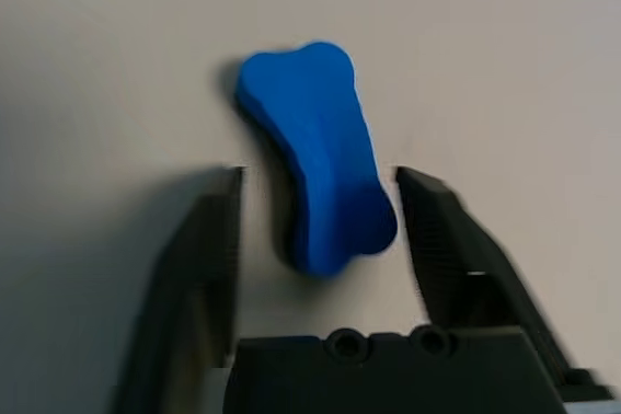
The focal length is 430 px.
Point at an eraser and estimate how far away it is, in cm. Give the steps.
Location: (319, 159)
Edges: (284, 51), (344, 266)
Apparent size = √((344 - 284)² + (266 - 51)²) = 223 px
Actual size ≈ 7.7 cm
Distance from the camera = focal length × actual size / apparent size = 430 × 7.7 / 223 = 14.8 cm
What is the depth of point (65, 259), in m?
0.130
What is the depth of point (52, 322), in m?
0.125
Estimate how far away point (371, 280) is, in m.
0.155
